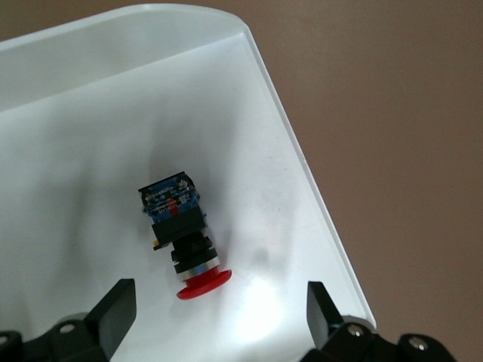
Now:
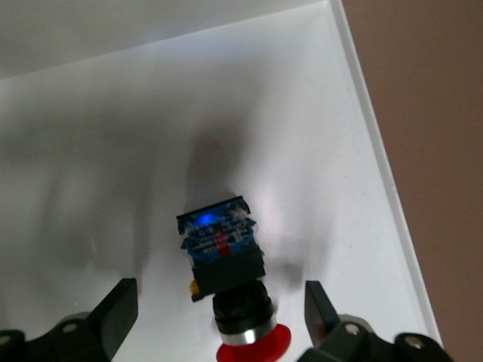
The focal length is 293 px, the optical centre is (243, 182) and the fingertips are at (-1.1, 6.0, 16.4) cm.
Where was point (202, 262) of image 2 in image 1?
[158, 220]
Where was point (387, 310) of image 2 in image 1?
[312, 256]
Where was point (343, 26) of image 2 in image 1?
[255, 50]
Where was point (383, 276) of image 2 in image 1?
[306, 230]
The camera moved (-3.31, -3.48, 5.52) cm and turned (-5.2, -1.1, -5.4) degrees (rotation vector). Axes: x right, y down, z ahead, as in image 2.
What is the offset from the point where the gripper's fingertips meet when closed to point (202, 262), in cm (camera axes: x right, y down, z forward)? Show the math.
Same point in image 1: (158, 220)
Lens distortion: small
Corrected for the turn = (158, 220) rotated by (5.2, 1.1, 5.4) degrees = (163, 185)
Shift in y = 185 − 262 = -77 px
Pixels from centre = 185 − 182 = 3 px
Depth = (focal length × move down − pixels from centre × move ahead) / shift = (293 × (-3.48) − 3 × 5.52) / (-77) = (-1019.64 − 16.56) / (-77) = -1036.2 / (-77) = 13.5 cm
Right of the camera = (x − centre x) × depth / focal length = (202 − 243) × 13.5 / 293 = -1.9 cm
Down from the camera = (y − centre y) × depth / focal length = (262 − 182) × 13.5 / 293 = 3.7 cm
From the fingertips = (right, down, depth) − fingertips = (-1.9, 3.7, 13.5) − (-1.1, 6.0, 16.4) = (-0.8, -2.3, -2.9) cm
Is that point where the fingertips would close? no
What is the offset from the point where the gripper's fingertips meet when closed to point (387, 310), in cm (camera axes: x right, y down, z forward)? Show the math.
Same point in image 1: (312, 256)
Lens distortion: small
Corrected for the turn = (312, 256) rotated by (5.2, 1.1, 5.4) degrees = (311, 235)
Shift in x = 311 − 387 = -76 px
Pixels from centre = 311 − 243 = 68 px
Depth = (focal length × move right − pixels from centre × move ahead) / shift = (293 × (-3.31) − 68 × 5.52) / (-76) = (-969.83 − 375.36) / (-76) = -1345.19 / (-76) = 17.7 cm
Right of the camera ≈ 8.8 cm
Down from the camera ≈ 7.8 cm
From the fingertips = (right, down, depth) − fingertips = (8.8, 7.8, 17.7) − (-1.1, 6.0, 16.4) = (9.9, 1.8, 1.3) cm
Is that point where the fingertips would close? no
